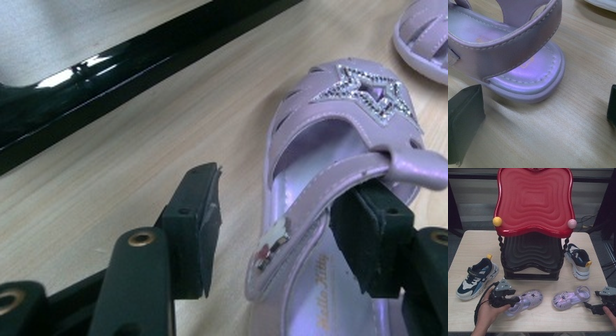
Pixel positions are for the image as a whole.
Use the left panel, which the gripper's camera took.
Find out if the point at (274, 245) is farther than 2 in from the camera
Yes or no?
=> yes
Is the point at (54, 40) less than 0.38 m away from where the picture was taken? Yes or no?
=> yes
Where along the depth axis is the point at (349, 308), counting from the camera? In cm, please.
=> about 10.1 cm
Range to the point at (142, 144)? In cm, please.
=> about 16.1 cm
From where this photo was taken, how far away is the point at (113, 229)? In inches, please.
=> about 5.4 in
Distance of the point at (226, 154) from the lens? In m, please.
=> about 0.162 m
